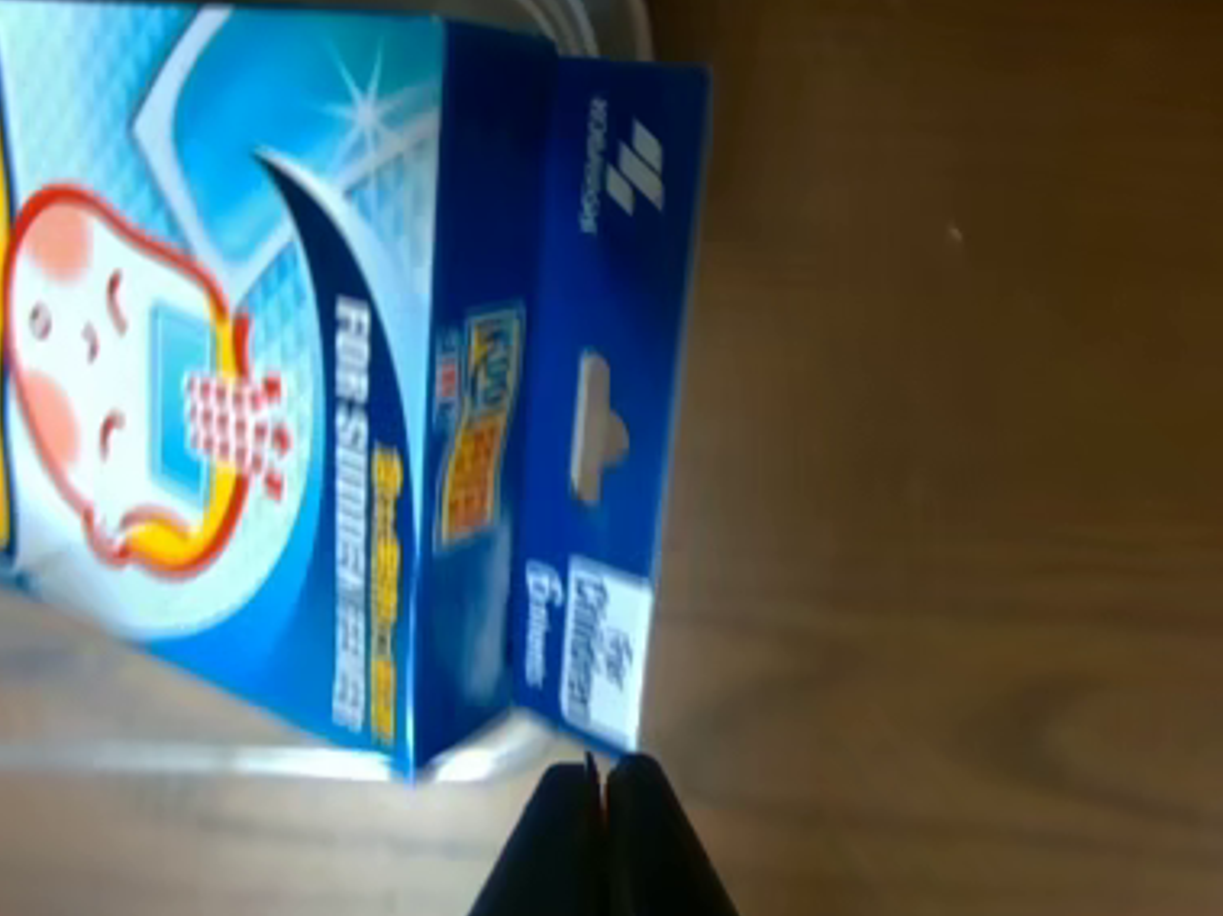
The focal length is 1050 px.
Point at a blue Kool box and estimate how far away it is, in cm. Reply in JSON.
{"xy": [217, 269], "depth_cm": 14.4}
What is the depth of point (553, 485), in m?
0.150
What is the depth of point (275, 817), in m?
0.289
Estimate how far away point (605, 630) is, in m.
0.152
